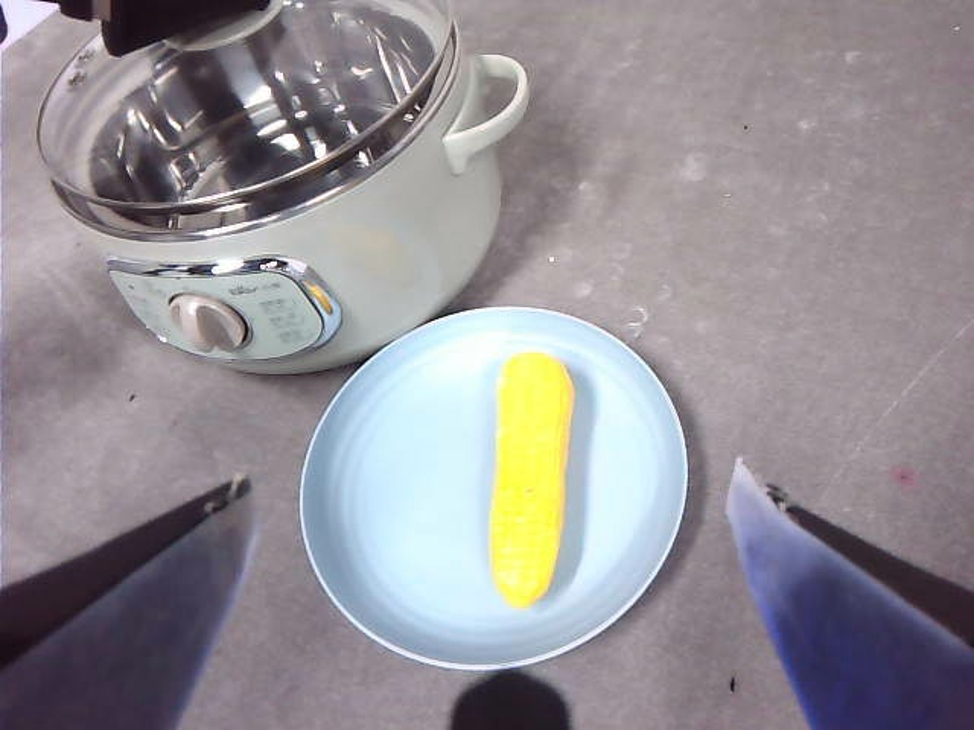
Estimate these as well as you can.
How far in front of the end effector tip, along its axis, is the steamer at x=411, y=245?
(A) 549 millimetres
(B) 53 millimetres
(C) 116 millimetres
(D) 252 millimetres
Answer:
(D)
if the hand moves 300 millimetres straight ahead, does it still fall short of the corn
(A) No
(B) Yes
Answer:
(A)
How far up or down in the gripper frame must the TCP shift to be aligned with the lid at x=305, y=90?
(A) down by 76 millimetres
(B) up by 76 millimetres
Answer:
(B)
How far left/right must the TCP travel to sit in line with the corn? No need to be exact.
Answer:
Right by 17 millimetres.
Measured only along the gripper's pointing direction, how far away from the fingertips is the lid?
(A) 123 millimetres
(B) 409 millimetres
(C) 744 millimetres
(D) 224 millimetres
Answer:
(B)
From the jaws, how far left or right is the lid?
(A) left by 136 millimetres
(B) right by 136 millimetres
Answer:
(A)
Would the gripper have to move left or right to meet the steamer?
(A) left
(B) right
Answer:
(A)
